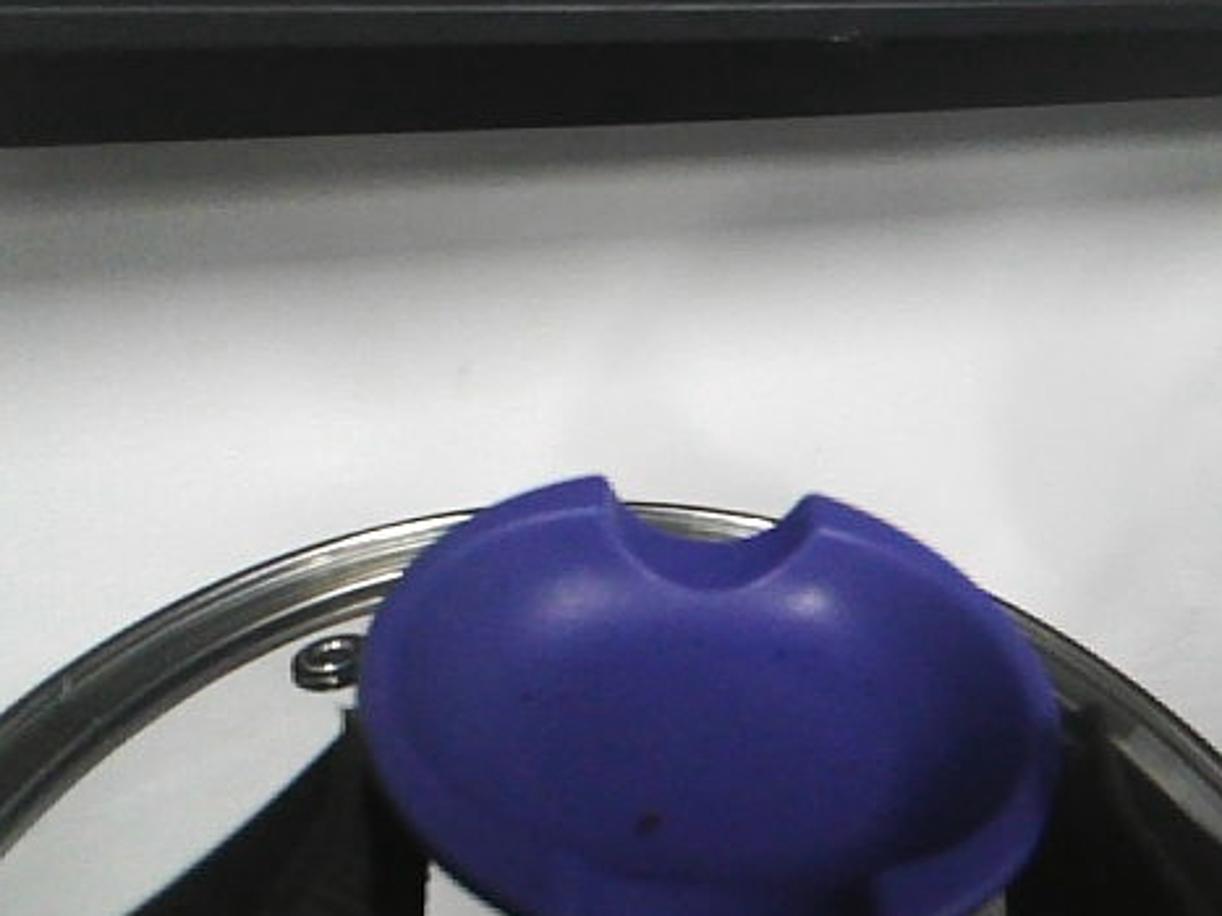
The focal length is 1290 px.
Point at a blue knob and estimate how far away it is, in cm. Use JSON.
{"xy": [744, 762], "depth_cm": 11.6}
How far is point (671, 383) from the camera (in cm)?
34.4
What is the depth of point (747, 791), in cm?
11.3
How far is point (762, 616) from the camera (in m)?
0.129
